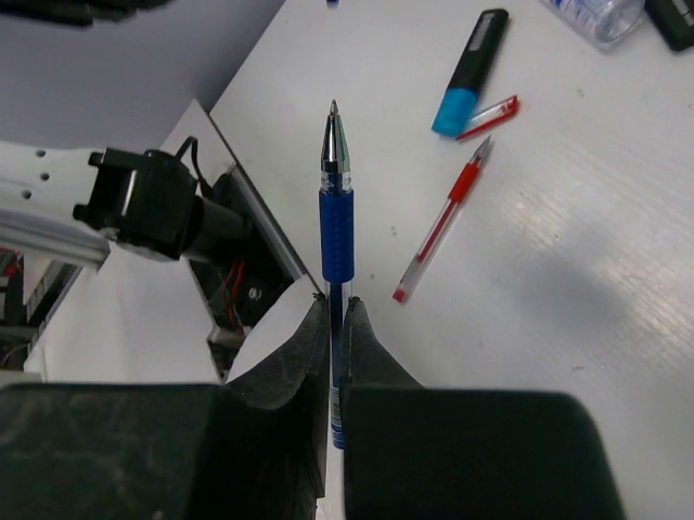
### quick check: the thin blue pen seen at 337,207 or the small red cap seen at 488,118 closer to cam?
thin blue pen

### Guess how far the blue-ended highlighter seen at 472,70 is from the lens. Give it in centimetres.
31.8

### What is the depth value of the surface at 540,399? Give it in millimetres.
34

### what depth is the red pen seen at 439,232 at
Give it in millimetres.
314

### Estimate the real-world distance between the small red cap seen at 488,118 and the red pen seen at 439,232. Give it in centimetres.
9.1

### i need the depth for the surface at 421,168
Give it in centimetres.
34.1

